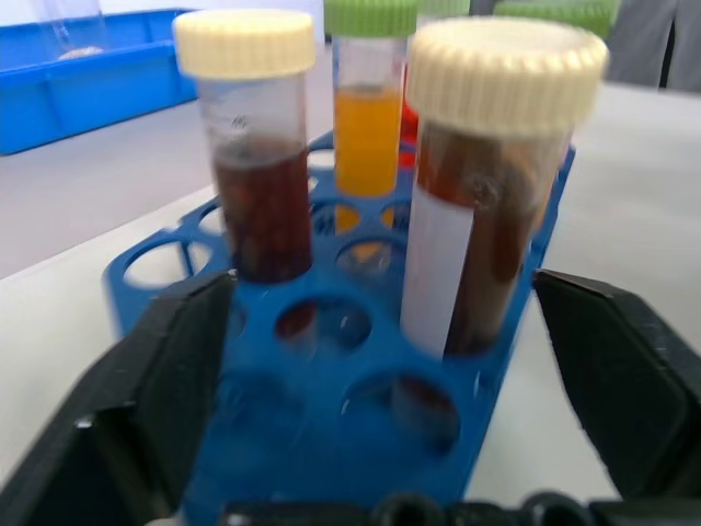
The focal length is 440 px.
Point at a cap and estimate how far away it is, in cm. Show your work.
Position in the image: (487, 76)
Opposite edges: (409, 69), (599, 85)
Size in pixels = √((599 − 409)² + (85 − 69)²) = 191 px
Actual size ≈ 3.4 cm
Depth = focal length × actual size ÷ size in pixels = 440 × 3.4 ÷ 191 = 7.8 cm
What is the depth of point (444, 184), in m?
0.088
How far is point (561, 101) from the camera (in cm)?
7.3
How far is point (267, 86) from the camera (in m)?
0.102
